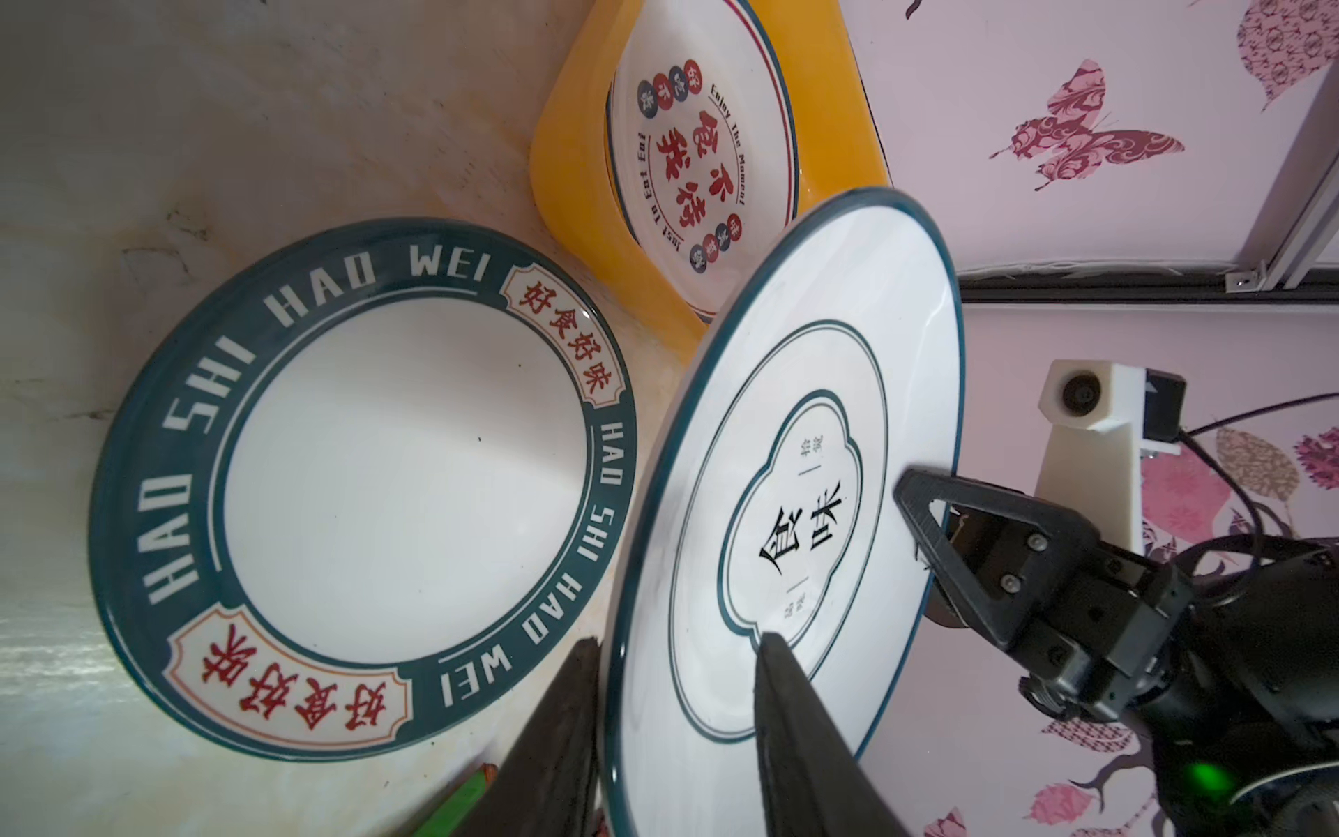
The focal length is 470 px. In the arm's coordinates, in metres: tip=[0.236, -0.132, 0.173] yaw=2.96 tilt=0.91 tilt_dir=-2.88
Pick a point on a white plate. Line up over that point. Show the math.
White plate: pixel (704, 161)
Spot straight below the gripper: (661, 665)
Offset right in the image ≈ 0.203 m
Offset up in the image ≈ 0.174 m
Image right, in the arm's axes = (cos(yaw), sin(yaw)) = (cos(2.96), sin(2.96)) = (-0.984, 0.181)
Image up, in the arm's axes = (-sin(yaw), cos(yaw)) = (-0.181, -0.984)
Move = offset right × image right + offset up × image up = 0.203 × (-0.984, 0.181) + 0.174 × (-0.181, -0.984) = (-0.231, -0.134) m
Target = tip + move = (0.236, -0.132) + (-0.231, -0.134) = (0.005, -0.266) m
Length of the move = √((-0.231)² + (-0.134)²) = 0.267 m
Lined up already (within 0.02 m)? 0.267 ≥ 0.02, so no
